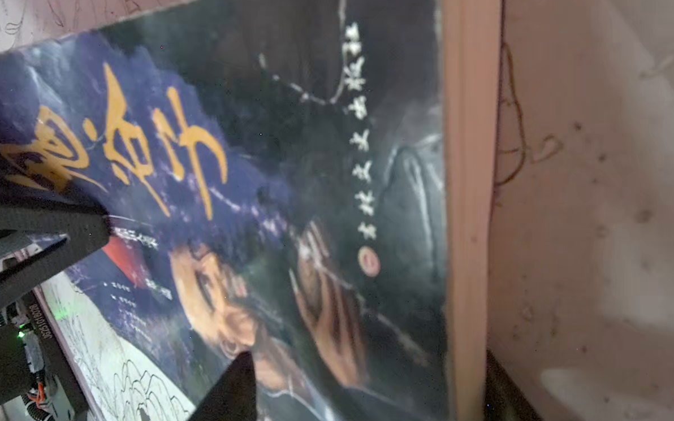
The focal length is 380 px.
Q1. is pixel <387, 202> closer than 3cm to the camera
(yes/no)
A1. No

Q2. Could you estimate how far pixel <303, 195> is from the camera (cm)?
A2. Depth: 8.4cm.

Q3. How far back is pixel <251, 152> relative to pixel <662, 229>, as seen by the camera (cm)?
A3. Something like 2.2cm.

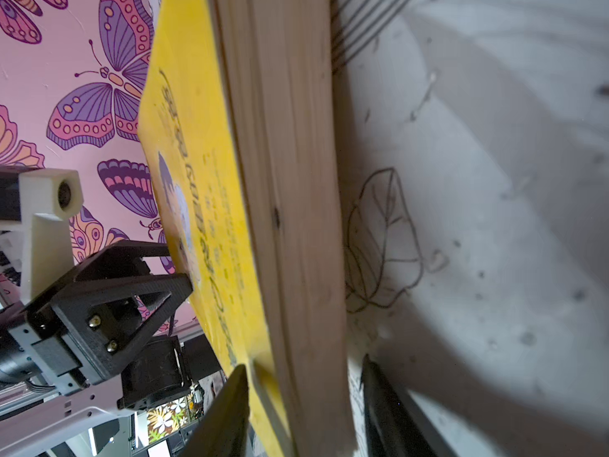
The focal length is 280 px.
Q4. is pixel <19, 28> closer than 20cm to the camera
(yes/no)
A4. No

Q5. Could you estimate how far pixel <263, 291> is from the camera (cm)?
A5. Depth: 7.3cm.

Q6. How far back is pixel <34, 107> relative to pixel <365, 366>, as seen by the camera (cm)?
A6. Something like 37.9cm.

